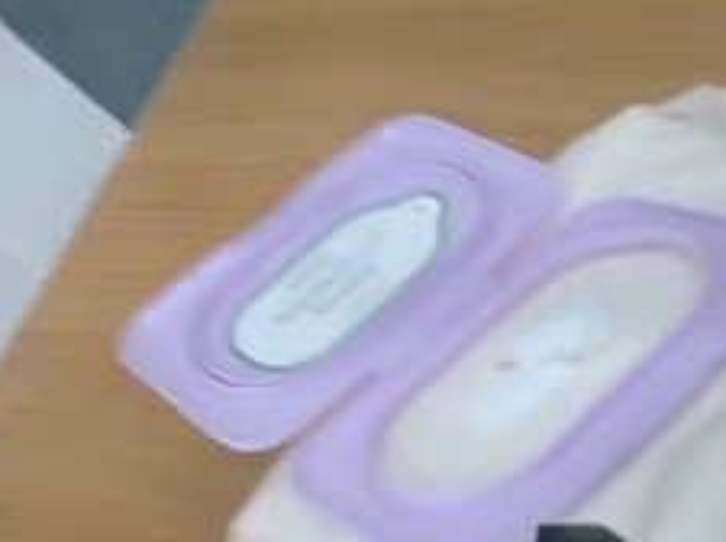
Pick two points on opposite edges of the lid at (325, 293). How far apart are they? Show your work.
Real span: about 10.9 cm
Endpoints: (177, 409), (508, 152)
Apparent span = sqrt((508 - 177)^2 + (409 - 152)^2) = 419 px
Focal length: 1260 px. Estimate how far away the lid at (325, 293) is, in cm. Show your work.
Depth = focal length * real span / apparent span = 1260 * 10.9 / 419 = 32.8 cm
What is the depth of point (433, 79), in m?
0.454
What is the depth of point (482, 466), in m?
0.256
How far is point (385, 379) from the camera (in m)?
0.286
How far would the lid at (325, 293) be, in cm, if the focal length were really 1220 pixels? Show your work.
Depth = focal length * real span / apparent span = 1220 * 10.9 / 419 = 31.7 cm
